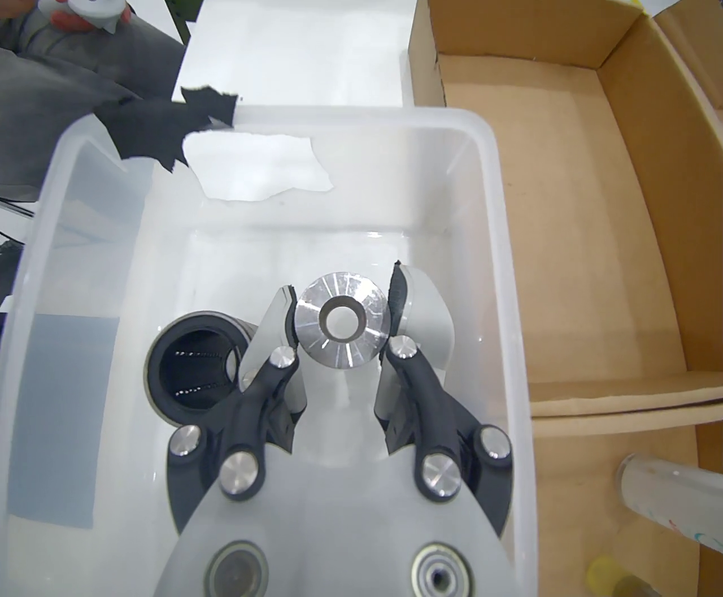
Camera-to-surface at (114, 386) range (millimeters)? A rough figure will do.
177
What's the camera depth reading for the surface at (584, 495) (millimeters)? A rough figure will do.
164
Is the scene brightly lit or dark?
The scene is brightly lit.
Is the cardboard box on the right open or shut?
The cardboard box is open at the top.
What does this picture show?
A two-fingered gripper holds a round metal part with a hole in it over a translucent plastic bin that also contains a dark-lined cylinder, with an open cardboard box alongside.
